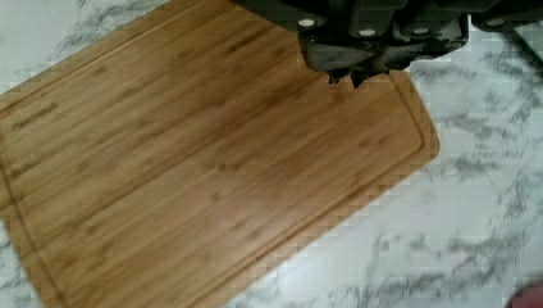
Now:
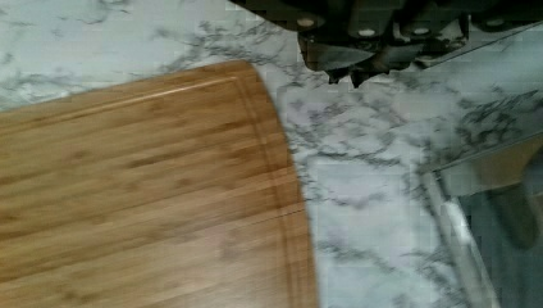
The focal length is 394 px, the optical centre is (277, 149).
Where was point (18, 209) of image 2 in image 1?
[146, 115]
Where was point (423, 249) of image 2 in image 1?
[491, 56]
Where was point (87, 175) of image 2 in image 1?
[194, 71]
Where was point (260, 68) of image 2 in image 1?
out of view
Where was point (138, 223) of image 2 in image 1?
[252, 97]
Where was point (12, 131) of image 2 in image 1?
[114, 55]
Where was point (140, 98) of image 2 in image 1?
out of view
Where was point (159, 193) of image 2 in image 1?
[259, 68]
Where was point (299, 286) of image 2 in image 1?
[402, 108]
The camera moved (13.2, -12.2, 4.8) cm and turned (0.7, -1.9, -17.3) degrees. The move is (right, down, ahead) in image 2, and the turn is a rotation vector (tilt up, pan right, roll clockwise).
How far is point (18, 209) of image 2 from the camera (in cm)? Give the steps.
Match in image 1: (146, 115)
Lens distortion: small
Without the rotation = (146, 115) rotated by (-0.7, 1.9, 17.3) degrees = (175, 85)
Shift in x = 175 - 18 = 157 px
Pixels from centre = 175 - 277 = -102 px
Depth = (focal length · move right - pixels from centre · move ahead) / shift = (394 · 13.2 - (-102) · 4.8) / 157 = (5200.8 - (-489.6)) / 157 = 5690.4 / 157 = 36.2 cm
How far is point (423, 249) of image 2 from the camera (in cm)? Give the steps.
Match in image 1: (491, 56)
Lens distortion: small
Without the rotation = (491, 56) rotated by (-0.7, 1.9, 17.3) degrees = (525, 130)
Shift in y = 130 - 249 = -119 px
Pixels from centre = 130 - 149 = -19 px
Depth = (focal length · move down - pixels from centre · move ahead) / shift = (394 · (-12.2) - (-19) · 4.8) / (-119) = (-4806.8 - (-91.2)) / (-119) = -4715.6 / (-119) = 39.6 cm
